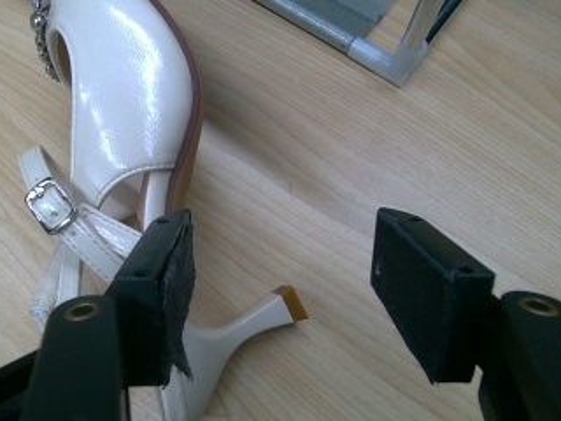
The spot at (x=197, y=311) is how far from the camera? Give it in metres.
0.176
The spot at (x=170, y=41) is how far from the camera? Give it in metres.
0.137
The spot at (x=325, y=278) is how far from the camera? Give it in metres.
0.184
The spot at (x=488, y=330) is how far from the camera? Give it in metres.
0.071
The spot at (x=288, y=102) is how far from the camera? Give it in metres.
0.212
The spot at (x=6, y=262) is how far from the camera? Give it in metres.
0.178
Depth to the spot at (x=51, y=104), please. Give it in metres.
0.206
